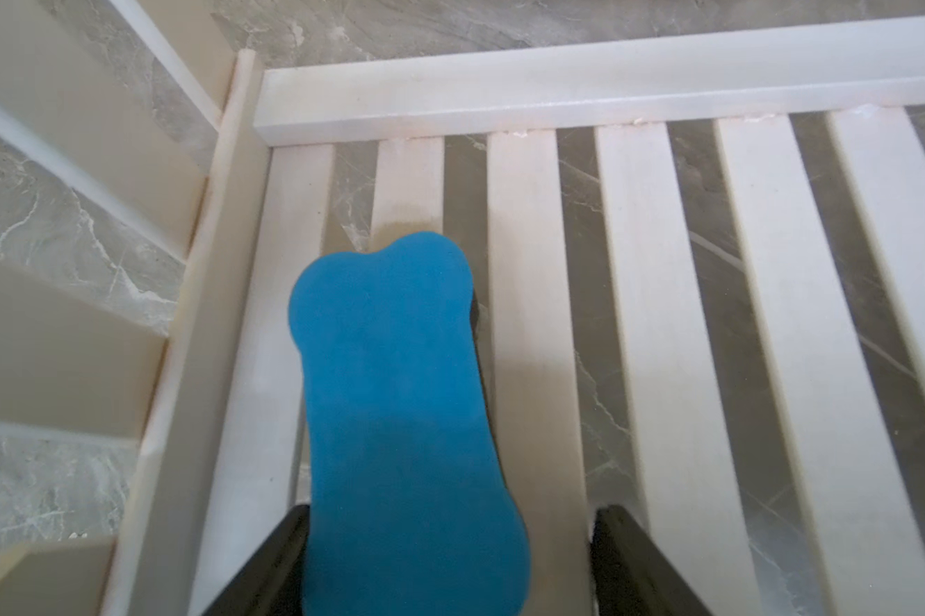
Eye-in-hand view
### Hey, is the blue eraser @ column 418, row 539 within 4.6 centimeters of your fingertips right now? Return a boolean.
true

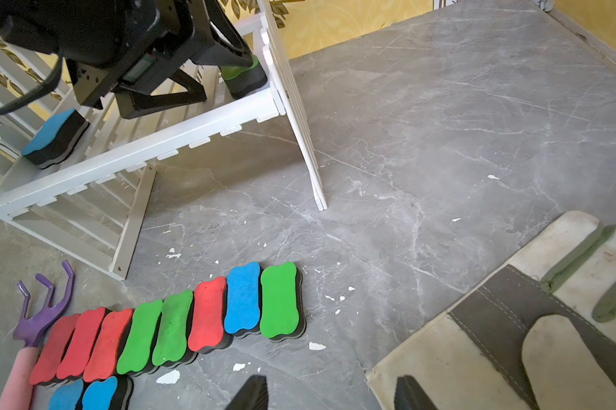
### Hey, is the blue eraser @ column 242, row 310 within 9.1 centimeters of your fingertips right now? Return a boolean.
false

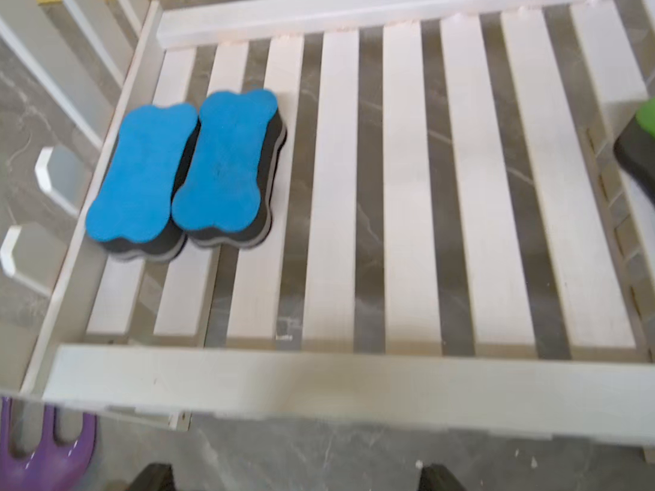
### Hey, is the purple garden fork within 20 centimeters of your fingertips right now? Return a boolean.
false

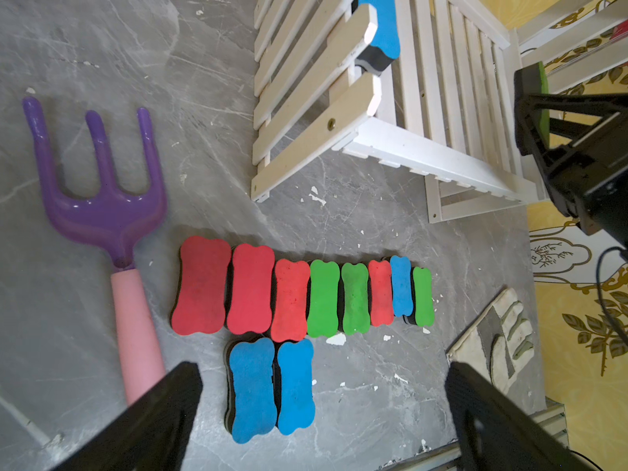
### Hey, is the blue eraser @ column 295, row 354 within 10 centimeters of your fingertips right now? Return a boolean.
false

